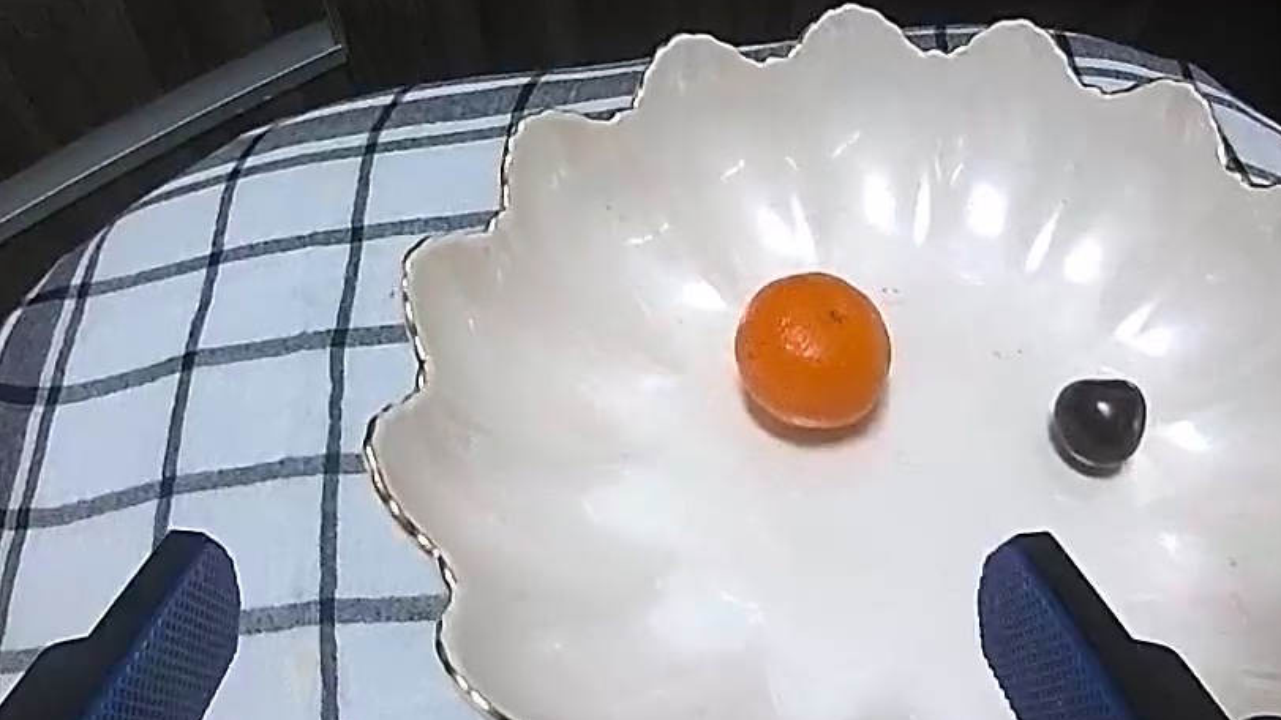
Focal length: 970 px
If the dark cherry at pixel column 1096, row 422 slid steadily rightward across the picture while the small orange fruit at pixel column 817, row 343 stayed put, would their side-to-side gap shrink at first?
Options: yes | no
no
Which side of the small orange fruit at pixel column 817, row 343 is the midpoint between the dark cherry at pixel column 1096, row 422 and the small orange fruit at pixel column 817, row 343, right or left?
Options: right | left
right
